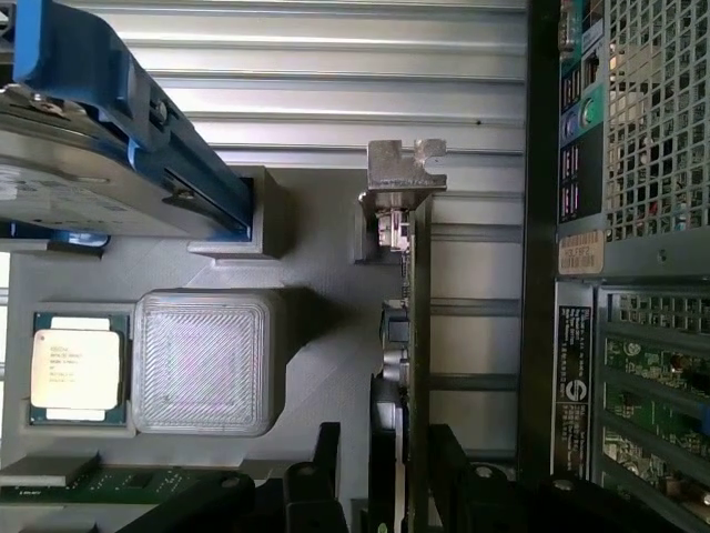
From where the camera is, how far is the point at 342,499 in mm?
219

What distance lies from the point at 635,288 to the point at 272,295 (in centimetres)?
15.5

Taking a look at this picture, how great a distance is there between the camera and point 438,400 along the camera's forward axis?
0.739 feet

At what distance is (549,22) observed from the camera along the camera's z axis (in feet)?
0.70

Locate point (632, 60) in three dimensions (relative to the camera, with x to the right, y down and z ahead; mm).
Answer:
(102, -77, 157)

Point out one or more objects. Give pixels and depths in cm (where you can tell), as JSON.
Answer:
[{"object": "grey holder", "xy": [321, 257], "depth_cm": 22.3}, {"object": "gpu", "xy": [414, 333]}]

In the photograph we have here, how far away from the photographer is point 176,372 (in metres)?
0.08

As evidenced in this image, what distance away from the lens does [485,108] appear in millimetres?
231

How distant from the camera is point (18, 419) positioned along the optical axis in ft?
0.71

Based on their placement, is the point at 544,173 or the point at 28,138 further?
the point at 544,173

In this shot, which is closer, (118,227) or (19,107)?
(19,107)

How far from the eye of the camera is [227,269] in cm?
22.3

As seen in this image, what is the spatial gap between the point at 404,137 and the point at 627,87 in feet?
0.34

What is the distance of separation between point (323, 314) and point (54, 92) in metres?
0.16

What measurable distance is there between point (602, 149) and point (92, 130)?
17.7 cm

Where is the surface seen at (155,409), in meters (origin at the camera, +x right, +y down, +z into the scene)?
(-0.038, 0.026, 0.083)

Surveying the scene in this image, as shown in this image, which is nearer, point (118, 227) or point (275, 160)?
point (118, 227)

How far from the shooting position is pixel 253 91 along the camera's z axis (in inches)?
9.18
